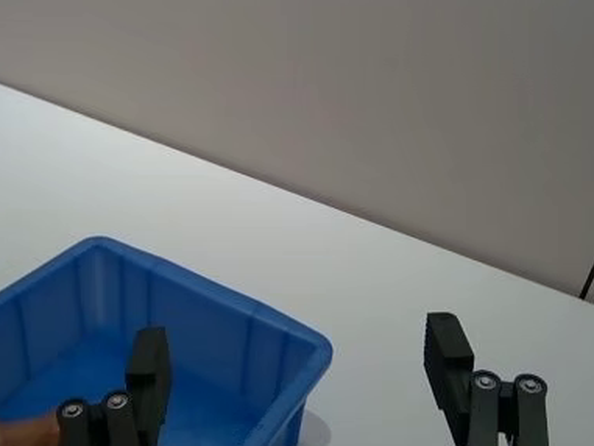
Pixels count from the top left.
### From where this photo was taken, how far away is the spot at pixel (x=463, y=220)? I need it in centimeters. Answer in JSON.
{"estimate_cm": 55.5}

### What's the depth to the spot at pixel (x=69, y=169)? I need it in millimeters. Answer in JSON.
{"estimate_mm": 607}

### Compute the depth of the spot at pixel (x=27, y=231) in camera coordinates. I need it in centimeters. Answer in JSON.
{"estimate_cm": 51.3}

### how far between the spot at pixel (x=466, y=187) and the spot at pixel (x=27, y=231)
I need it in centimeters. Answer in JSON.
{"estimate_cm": 38.0}

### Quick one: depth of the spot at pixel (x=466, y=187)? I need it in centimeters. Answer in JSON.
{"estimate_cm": 54.1}

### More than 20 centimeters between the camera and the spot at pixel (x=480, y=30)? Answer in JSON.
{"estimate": true}

